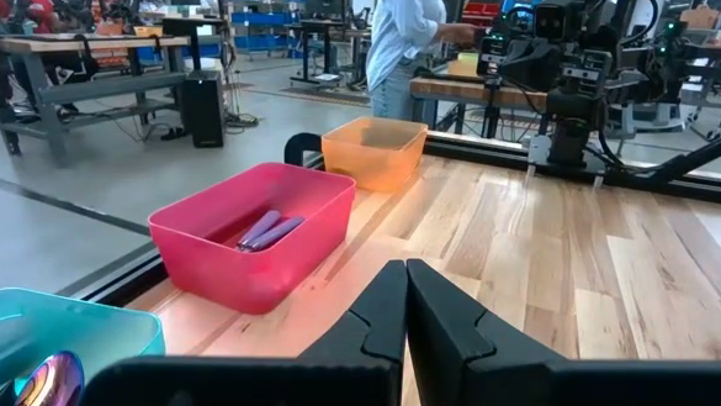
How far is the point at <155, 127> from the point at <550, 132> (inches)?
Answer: roughly 168.4 in
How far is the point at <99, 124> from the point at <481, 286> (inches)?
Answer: roughly 188.6 in
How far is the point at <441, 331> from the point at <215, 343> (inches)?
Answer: roughly 11.1 in
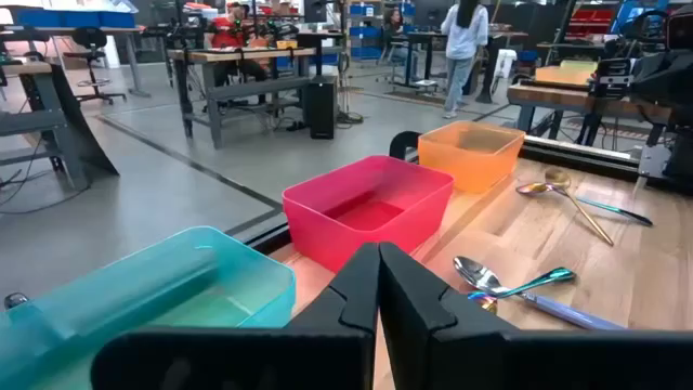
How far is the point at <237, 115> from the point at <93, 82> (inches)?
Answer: roughly 79.6 in
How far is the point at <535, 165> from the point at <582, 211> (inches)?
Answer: roughly 7.6 in
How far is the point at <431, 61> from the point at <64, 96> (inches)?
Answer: roughly 194.7 in
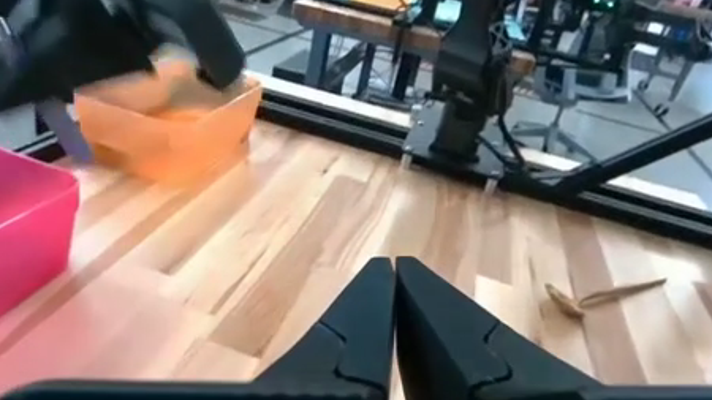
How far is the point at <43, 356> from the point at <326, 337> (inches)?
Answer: roughly 11.6 in
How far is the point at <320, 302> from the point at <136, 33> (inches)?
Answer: roughly 8.8 in
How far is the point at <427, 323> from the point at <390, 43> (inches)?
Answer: roughly 65.9 in
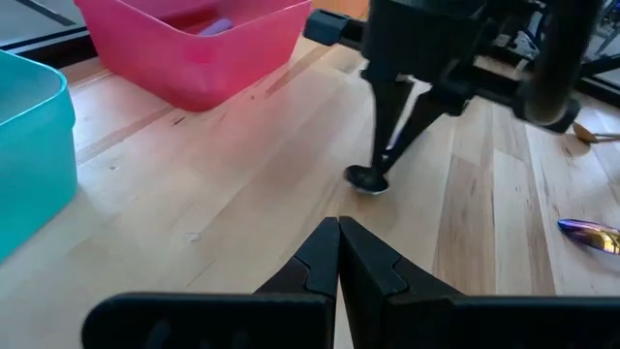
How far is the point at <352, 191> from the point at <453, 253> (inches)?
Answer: roughly 3.2 in
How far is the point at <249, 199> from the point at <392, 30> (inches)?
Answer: roughly 5.1 in
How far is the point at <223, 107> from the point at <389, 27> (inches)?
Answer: roughly 6.2 in
